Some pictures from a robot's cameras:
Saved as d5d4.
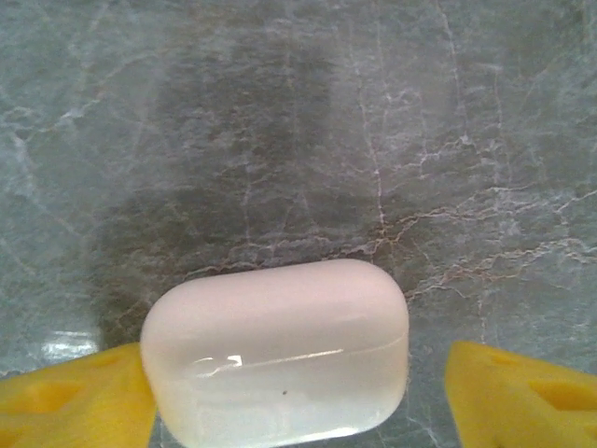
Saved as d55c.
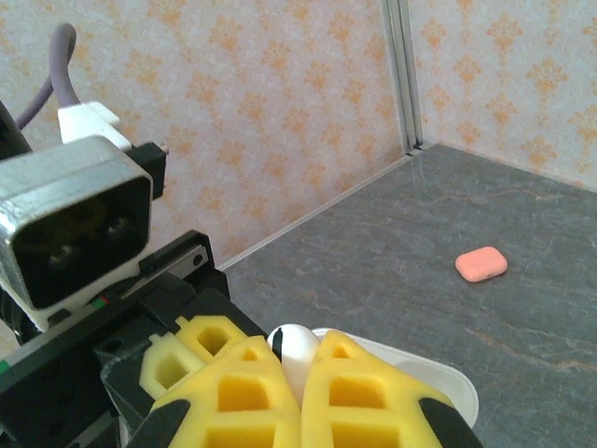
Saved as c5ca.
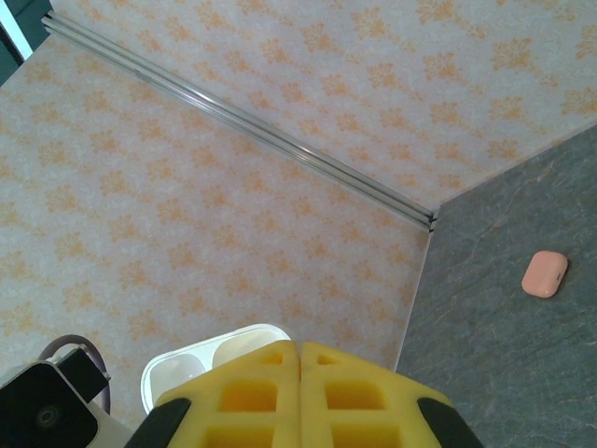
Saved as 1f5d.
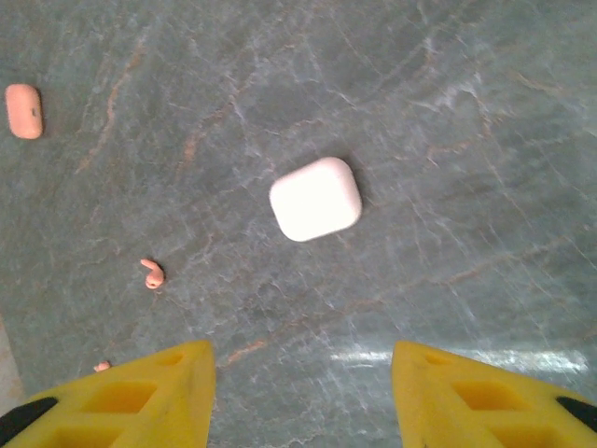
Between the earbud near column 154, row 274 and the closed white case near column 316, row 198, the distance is 7.8in.
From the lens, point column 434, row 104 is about 7.7in away.
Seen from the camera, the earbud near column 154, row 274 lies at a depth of 13.4in.
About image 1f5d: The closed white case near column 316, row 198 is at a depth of 8.7in.
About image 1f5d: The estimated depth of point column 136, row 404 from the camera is 2.8in.
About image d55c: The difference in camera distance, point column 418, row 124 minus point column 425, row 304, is 13.8in.
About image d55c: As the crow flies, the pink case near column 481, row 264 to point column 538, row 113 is 11.2in.
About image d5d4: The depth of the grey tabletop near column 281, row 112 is 3.2in.
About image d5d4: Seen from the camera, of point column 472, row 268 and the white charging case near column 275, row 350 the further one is point column 472, row 268.
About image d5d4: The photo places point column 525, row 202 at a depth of 3.7in.
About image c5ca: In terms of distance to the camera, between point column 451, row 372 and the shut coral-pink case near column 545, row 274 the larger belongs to point column 451, row 372.
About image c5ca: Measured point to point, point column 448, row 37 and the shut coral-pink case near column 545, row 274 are 13.4in apart.
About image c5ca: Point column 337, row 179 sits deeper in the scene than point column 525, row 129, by 11.4in.
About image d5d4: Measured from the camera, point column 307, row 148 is 3.3in away.
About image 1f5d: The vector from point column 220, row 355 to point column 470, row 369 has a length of 11.4in.
